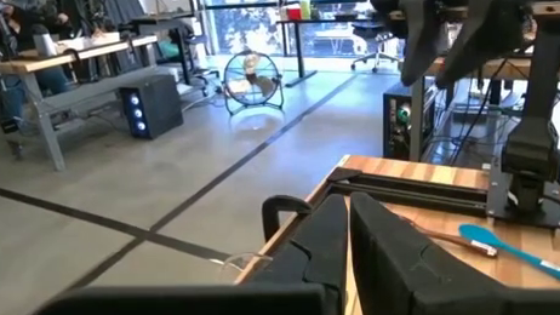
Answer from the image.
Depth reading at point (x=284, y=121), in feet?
12.1 feet.
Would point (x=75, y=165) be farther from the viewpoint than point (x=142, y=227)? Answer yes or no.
Yes.
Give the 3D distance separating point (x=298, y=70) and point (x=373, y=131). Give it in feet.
6.6 feet.
